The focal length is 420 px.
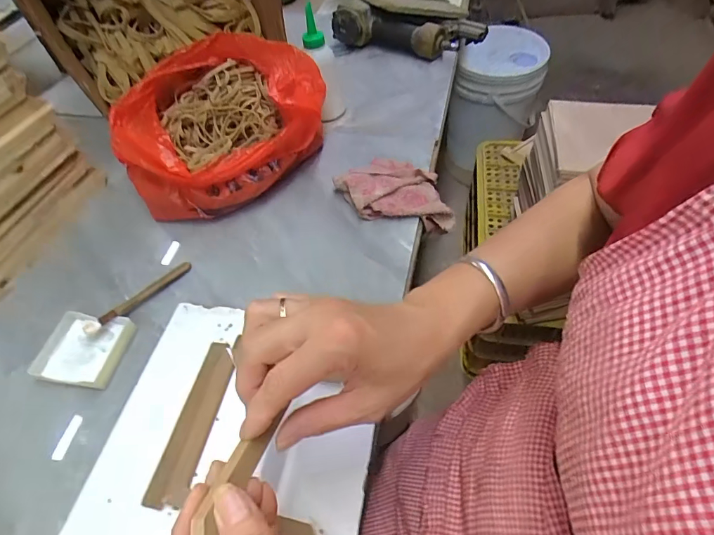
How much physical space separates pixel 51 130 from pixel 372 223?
392mm

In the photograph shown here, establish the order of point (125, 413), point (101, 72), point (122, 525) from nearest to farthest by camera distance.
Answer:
point (122, 525), point (125, 413), point (101, 72)

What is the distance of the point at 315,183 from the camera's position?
54.9cm

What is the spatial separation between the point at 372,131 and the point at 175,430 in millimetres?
458

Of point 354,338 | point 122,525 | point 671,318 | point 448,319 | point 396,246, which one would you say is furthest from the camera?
point 396,246

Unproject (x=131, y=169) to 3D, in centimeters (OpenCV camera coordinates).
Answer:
(-27.2, -11.8, 50.5)

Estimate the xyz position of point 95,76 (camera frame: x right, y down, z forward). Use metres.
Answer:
(-0.352, -0.258, 0.563)

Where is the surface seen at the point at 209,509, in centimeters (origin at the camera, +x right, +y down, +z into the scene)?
(-7.4, 12.2, 21.2)

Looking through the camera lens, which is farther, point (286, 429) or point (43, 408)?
point (43, 408)

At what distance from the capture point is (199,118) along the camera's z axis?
51.7cm

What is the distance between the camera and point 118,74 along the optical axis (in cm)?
55.9

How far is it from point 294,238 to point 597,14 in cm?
231.2

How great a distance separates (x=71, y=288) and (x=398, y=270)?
0.380 m

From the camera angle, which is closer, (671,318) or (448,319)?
(671,318)

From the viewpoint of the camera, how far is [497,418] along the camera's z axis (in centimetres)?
36.1

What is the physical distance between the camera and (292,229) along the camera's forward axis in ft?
1.617

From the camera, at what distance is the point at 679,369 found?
159 millimetres

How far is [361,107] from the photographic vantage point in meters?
0.634

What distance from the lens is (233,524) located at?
0.208m

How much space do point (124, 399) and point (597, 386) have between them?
39.4cm

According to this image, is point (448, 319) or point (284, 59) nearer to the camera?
point (448, 319)

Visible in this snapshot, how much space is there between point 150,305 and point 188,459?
18.1 cm

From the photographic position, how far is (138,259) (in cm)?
49.9
